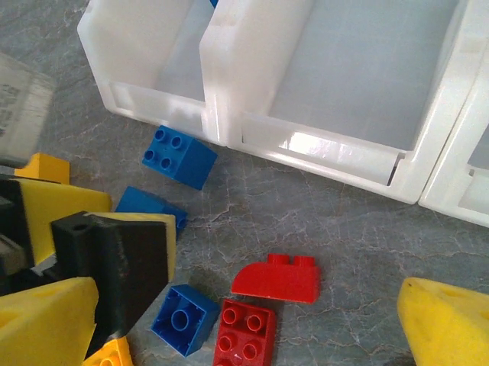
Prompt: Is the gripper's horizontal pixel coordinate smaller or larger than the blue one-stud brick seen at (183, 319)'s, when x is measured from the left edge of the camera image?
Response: larger

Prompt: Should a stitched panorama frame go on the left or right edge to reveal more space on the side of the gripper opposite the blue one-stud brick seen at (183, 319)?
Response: right

